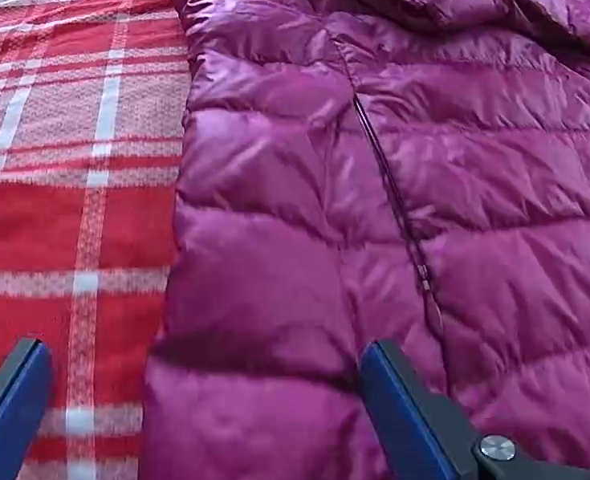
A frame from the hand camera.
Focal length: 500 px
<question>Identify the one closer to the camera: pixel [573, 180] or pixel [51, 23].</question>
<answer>pixel [573, 180]</answer>
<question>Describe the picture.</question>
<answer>A purple quilted jacket with a zippered pocket lies on a red and white checked cloth, with blue and black gripper fingers at the bottom edge.</answer>
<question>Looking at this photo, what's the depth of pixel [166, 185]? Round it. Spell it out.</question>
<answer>fifteen centimetres</answer>
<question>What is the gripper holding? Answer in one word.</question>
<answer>Nothing</answer>
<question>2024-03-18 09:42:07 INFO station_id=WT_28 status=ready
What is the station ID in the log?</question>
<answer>The station ID is WT_28.</answer>
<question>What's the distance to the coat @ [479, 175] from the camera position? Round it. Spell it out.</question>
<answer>sixteen centimetres</answer>
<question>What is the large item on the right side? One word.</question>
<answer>Jacket</answer>
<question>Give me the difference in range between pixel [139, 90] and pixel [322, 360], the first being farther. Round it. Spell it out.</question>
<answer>seven centimetres</answer>
